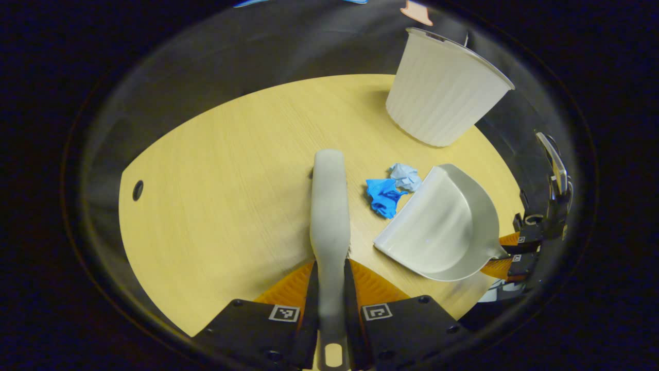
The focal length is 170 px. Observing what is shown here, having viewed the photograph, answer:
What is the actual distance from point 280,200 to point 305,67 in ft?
1.227

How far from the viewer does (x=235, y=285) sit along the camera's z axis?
0.511ft

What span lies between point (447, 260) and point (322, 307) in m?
0.227

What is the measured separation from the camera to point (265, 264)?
17.7 cm

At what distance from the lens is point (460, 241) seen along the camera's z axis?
20.7 cm

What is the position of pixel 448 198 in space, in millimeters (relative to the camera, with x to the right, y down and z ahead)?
(218, 20, 242)

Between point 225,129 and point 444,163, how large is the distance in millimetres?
455

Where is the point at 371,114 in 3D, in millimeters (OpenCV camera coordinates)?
(94, -185, 316)

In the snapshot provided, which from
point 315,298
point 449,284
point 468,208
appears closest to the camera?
point 315,298

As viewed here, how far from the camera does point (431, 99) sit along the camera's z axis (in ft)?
0.651

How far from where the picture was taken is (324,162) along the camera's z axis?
0.600ft

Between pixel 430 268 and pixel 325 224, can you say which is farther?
pixel 430 268

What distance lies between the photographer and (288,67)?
283 millimetres

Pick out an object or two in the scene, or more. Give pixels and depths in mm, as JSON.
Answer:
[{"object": "wooden desktop", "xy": [216, 196], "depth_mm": 206}, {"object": "grey small broom", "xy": [329, 206], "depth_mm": 147}]

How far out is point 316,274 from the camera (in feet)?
0.380

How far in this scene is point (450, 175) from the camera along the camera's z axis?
0.257 metres

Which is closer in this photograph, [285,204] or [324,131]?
[285,204]

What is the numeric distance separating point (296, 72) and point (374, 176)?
349 mm
